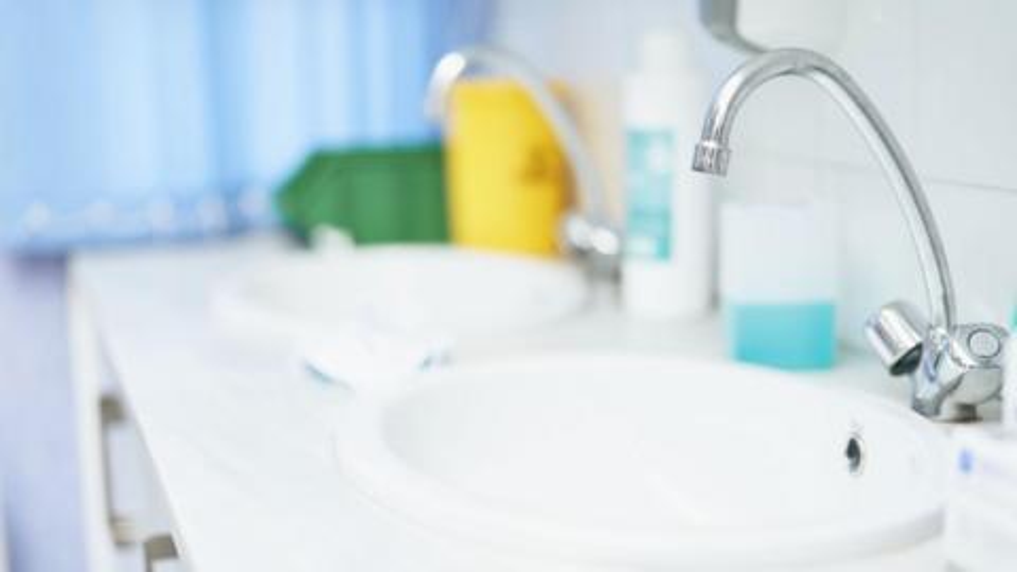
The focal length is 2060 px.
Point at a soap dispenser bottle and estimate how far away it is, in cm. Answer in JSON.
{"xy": [666, 185], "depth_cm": 171.4}
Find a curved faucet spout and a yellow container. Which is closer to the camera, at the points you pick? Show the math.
Curved faucet spout: pixel (869, 130), depth ≈ 139.9 cm
Yellow container: pixel (503, 170), depth ≈ 200.1 cm
Comparison: 139.9 < 200.1
Closer: curved faucet spout
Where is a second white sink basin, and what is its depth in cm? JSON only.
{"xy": [401, 293], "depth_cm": 198.4}
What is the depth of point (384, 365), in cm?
152.3
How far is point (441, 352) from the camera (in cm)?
156.4
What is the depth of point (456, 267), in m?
1.971
